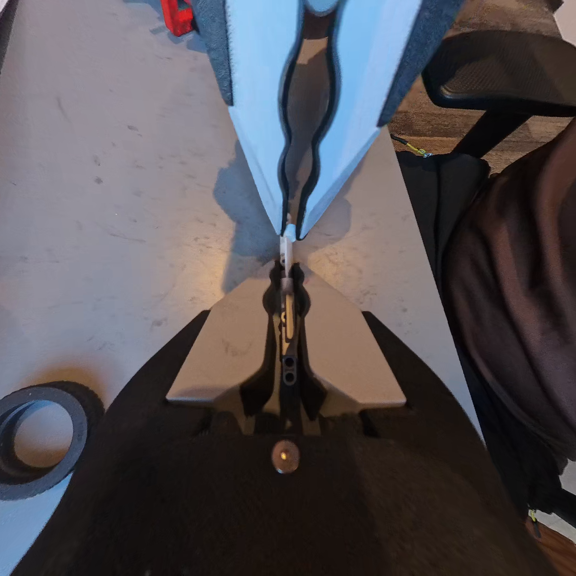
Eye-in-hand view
(1) What depth would a depth sensor at the camera report for the surface at (24, 490) in mm? Answer in JSON.
Solution: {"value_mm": 95}
(2) Tell me the distance between the surface at (565, 575) and the surface at (24, 490). Answer in mm. Answer in JSON.
Solution: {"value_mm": 916}
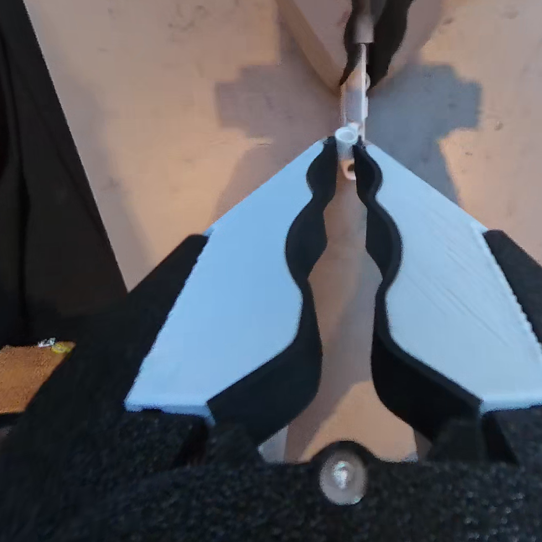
(3) What depth would a depth sensor at the camera report for the surface at (334, 57) in mm? Answer in JSON.
Solution: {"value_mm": 117}
(4) Tell me the distance between the surface at (220, 81) and the surface at (334, 57). Answer in mm. Answer in JSON.
Solution: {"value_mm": 55}
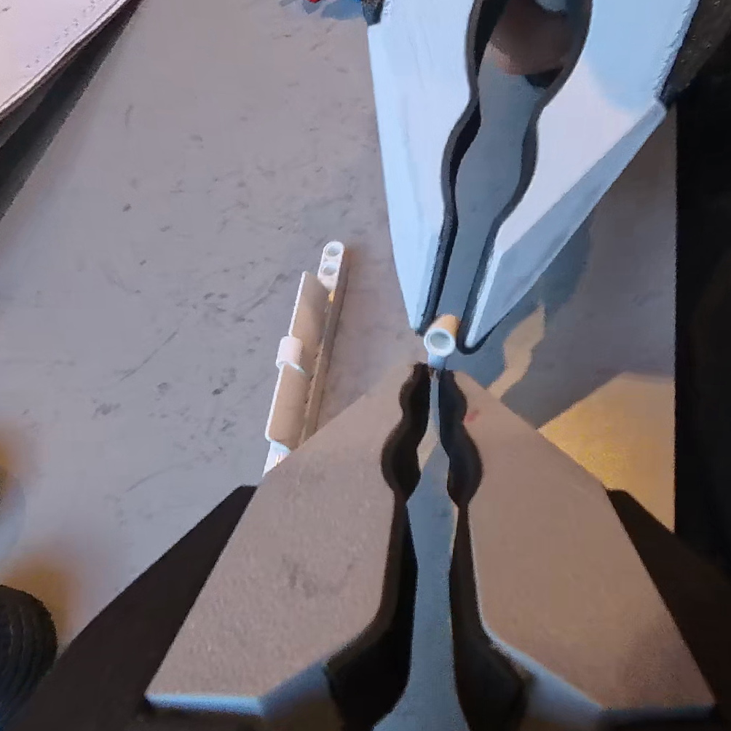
(5) What depth would a depth sensor at the camera report for the surface at (309, 326) in mm? Answer in JSON.
Solution: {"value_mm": 188}
(6) Tell me the distance between the surface at (309, 326) and the surface at (363, 269). Answer in mm. Answer in JSON.
Solution: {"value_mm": 39}
